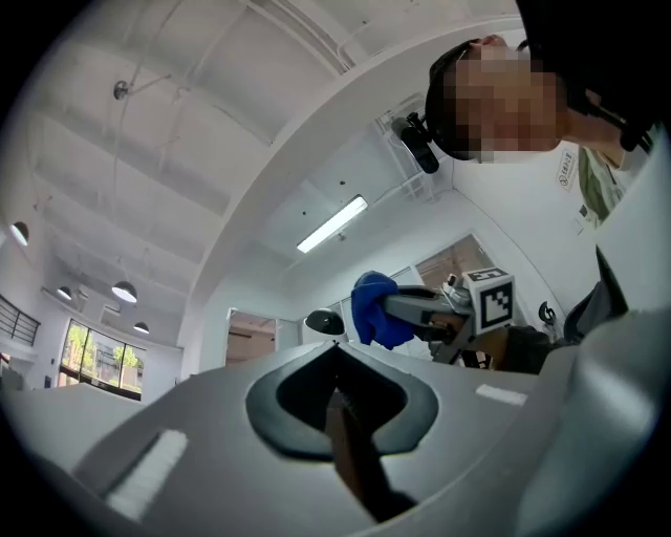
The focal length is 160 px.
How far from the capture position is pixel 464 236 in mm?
1871

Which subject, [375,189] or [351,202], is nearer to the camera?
[351,202]

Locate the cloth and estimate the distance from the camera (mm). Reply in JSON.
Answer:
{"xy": [374, 308], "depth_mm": 221}

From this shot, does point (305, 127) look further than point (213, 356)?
No

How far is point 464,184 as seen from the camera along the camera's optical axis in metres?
1.769

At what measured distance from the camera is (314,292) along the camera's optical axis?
3.266 meters

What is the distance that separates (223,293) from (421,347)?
3186 mm

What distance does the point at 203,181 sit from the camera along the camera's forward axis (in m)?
1.729

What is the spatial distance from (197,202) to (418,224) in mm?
3625

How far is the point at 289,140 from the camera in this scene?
611 millimetres

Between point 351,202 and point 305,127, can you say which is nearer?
point 305,127

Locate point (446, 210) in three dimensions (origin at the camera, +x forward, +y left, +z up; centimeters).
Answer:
(219.4, -180.7, 91.3)

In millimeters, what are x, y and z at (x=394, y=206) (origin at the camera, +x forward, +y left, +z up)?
(2845, -1149, 1164)

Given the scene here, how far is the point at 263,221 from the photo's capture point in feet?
3.162

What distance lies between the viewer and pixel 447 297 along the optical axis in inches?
7.94

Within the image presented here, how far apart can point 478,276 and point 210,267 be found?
5.518ft

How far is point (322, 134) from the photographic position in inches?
24.39

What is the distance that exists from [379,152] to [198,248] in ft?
11.907
